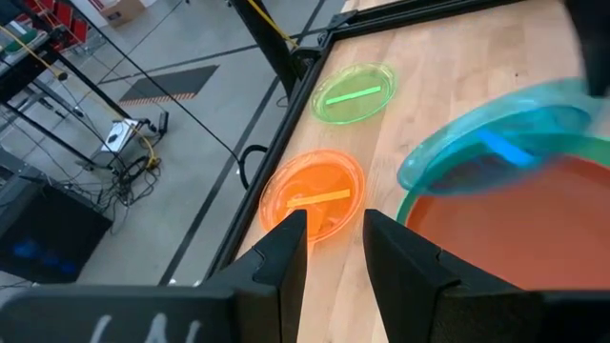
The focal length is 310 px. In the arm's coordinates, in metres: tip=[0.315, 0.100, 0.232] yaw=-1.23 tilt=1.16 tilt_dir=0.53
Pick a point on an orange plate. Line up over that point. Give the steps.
Orange plate: pixel (322, 171)
Where the gripper would land: below the image
Error right in the image ≈ -0.083 m
Error up in the image ≈ 0.263 m
Image right, in the arm's axes = (cos(yaw), sin(yaw)) = (cos(-1.23), sin(-1.23)) = (0.334, -0.942)
Image up, in the arm's axes = (-sin(yaw), cos(yaw)) = (0.942, 0.334)
Move = error right × image right + error up × image up = -0.083 × (0.334, -0.942) + 0.263 × (0.942, 0.334) = (0.220, 0.166) m
New position = tip + move = (0.315, 0.100) + (0.220, 0.166) = (0.535, 0.266) m
Distance to move = √(0.220² + 0.166²) = 0.276 m
Lined up to begin with (within 0.02 m)? 0.276 ≥ 0.02, so no
